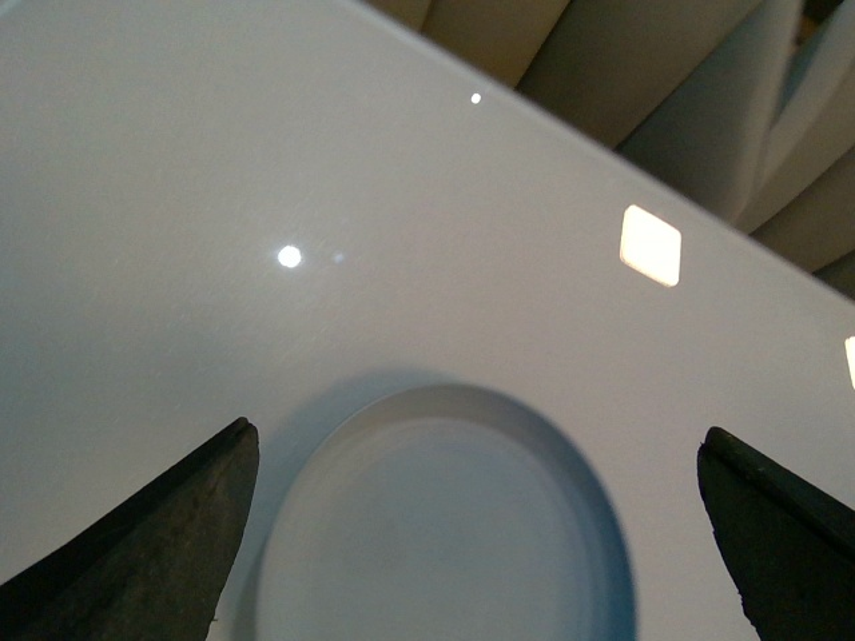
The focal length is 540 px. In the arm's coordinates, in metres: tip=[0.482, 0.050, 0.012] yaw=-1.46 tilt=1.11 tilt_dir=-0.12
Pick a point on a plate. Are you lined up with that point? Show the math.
Plate: pixel (446, 517)
Spot straight below the gripper: (276, 553)
Gap right in the image ≈ 0.084 m
Gap up in the image ≈ 0.023 m
Image right, in the arm's axes = (cos(yaw), sin(yaw)) = (cos(-1.46), sin(-1.46)) = (0.111, -0.994)
Image up, in the arm's axes = (-sin(yaw), cos(yaw)) = (0.994, 0.111)
Move = gap right × image right + gap up × image up = 0.084 × (0.111, -0.994) + 0.023 × (0.994, 0.111) = (0.032, -0.081) m
Goal = tip + move = (0.482, 0.050) + (0.032, -0.081) = (0.514, -0.031) m
Distance to move = √(0.032² + (-0.081)²) = 0.087 m
Lined up (within 0.02 m)? 0.087 ≥ 0.02, so no
